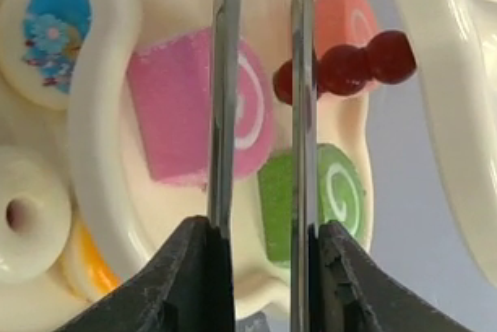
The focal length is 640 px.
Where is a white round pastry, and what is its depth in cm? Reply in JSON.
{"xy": [4, 204], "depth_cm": 30.3}
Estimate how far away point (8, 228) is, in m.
0.304
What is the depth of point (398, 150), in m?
0.481
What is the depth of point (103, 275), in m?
0.351
